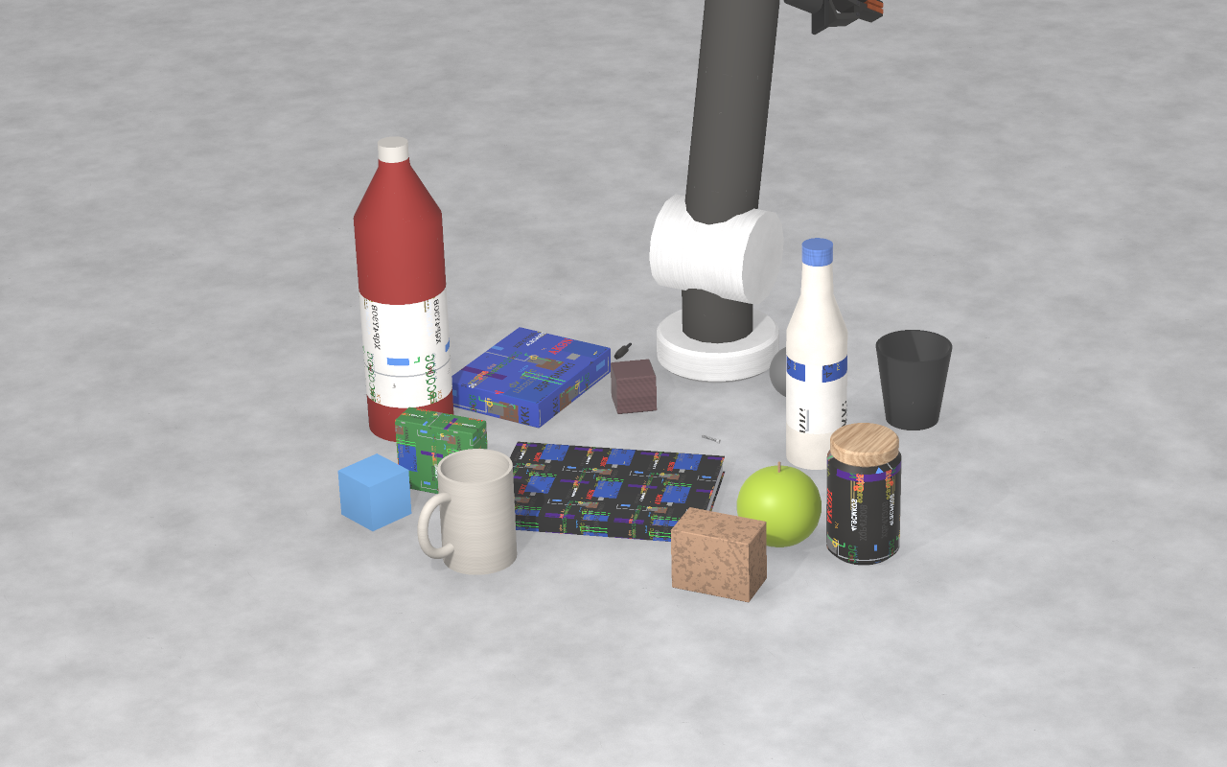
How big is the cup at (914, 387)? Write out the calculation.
Physical span ≈ 10.5 cm
Edges: (914, 330), (914, 429)
Apparent span = 429 - 330 = 99 px
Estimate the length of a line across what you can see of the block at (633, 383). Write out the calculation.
Physical span ≈ 5.4 cm
Edges: (631, 360), (636, 412)
Apparent span = sqrt((636 - 631)^2 + (412 - 360)^2) = 52 px
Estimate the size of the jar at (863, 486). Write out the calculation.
Physical span ≈ 13.2 cm
Edges: (862, 565), (865, 423)
Apparent span = sqrt((865 - 862)^2 + (565 - 423)^2) = 142 px
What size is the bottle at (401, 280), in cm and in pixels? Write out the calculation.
Physical span ≈ 27.9 cm
Edges: (391, 136), (411, 407)
Apparent span = sqrt((411 - 391)^2 + (407 - 136)^2) = 272 px
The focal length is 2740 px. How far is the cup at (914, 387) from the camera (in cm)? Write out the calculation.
Distance = focal length * physical span / apparent span = 2740 * 10.5 / 99 = 290.6 cm
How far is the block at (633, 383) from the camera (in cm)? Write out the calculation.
Distance = focal length * physical span / apparent span = 2740 * 5.4 / 52 = 284.5 cm
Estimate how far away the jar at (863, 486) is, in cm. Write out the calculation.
Distance = focal length * physical span / apparent span = 2740 * 13.2 / 142 = 254.7 cm
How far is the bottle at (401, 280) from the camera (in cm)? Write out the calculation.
Distance = focal length * physical span / apparent span = 2740 * 27.9 / 272 = 281.1 cm
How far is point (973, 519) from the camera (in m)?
2.623
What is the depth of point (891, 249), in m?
3.194
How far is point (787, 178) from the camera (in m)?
3.395
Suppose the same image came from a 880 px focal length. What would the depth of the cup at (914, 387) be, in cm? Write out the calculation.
Distance = focal length * physical span / apparent span = 880 * 10.5 / 99 = 93.3 cm
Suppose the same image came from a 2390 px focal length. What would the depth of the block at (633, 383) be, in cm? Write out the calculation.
Distance = focal length * physical span / apparent span = 2390 * 5.4 / 52 = 248.2 cm
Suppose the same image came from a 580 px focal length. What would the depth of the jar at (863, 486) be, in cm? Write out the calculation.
Distance = focal length * physical span / apparent span = 580 * 13.2 / 142 = 53.9 cm
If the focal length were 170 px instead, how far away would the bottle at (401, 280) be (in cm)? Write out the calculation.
Distance = focal length * physical span / apparent span = 170 * 27.9 / 272 = 17.4 cm
